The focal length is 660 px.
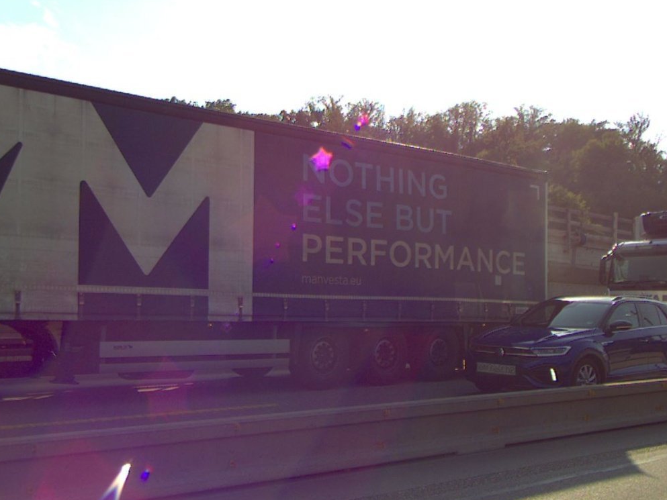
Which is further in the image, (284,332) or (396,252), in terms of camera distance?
(396,252)

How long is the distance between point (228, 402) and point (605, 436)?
446cm

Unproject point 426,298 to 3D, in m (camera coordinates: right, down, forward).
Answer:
(1.61, 0.83, 12.00)

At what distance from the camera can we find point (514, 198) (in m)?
13.6

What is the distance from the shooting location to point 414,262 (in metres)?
11.8

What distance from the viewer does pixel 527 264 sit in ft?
45.2

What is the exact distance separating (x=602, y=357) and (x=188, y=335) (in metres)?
6.03

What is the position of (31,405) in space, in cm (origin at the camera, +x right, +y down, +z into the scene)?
(-369, 183, 762)

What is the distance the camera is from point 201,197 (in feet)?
30.2

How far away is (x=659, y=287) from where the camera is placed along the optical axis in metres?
17.7

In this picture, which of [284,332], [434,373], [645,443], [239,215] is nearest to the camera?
[645,443]

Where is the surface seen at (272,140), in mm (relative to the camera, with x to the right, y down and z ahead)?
(-952, -1588, 10078)

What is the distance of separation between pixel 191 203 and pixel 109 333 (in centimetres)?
209

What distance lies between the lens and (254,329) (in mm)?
10281

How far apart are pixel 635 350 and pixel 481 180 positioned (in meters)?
4.09

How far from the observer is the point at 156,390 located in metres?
9.18

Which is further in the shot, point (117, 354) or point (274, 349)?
point (274, 349)

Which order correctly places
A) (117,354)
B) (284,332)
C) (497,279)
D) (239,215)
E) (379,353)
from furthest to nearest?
(497,279) → (379,353) → (284,332) → (239,215) → (117,354)

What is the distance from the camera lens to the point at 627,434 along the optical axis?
24.3 ft

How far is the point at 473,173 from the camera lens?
12889mm

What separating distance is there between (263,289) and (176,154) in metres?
2.30

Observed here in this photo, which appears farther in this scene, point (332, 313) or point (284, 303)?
point (332, 313)

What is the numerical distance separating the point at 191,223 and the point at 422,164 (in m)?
4.67
